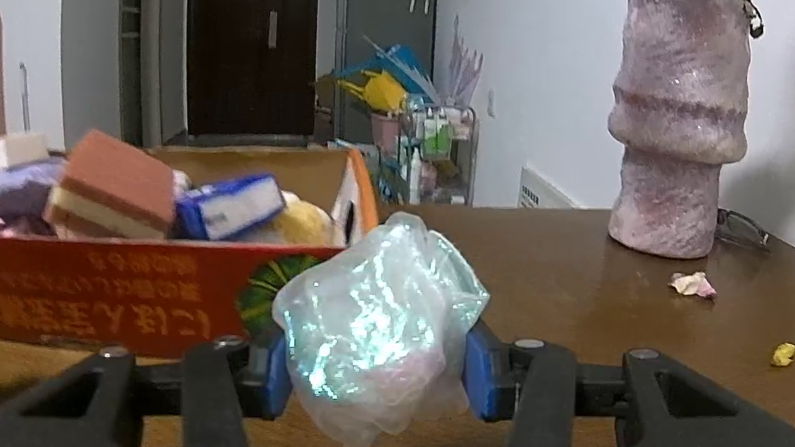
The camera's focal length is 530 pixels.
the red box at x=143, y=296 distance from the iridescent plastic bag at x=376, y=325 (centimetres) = 17.9
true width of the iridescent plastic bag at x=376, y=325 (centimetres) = 5.2
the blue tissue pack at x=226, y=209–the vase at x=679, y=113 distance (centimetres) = 35.9
